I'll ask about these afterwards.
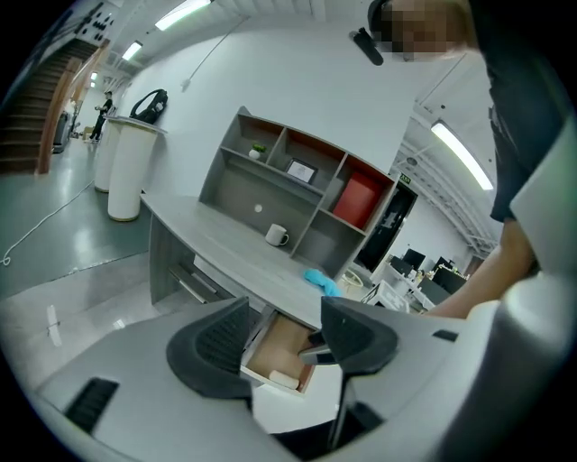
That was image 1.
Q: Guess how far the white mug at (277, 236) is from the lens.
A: Close to 68.7 cm.
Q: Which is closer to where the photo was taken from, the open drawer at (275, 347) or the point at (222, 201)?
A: The open drawer at (275, 347), by the look of it.
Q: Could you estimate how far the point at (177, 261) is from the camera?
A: Somewhere near 72.3 cm.
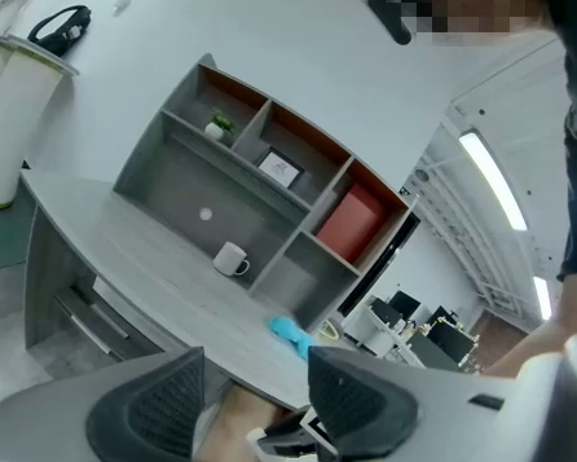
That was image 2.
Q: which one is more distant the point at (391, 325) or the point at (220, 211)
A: The point at (391, 325) is more distant.
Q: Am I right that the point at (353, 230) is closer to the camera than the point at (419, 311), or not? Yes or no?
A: yes
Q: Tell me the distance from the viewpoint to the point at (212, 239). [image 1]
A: Close to 45.9 cm.
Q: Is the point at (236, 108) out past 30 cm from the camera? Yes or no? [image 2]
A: yes
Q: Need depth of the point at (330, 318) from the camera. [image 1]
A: Approximately 8.0 cm.
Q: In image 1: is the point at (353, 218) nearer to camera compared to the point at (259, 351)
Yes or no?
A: no
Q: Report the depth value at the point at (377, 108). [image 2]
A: I'd estimate 73.0 cm.
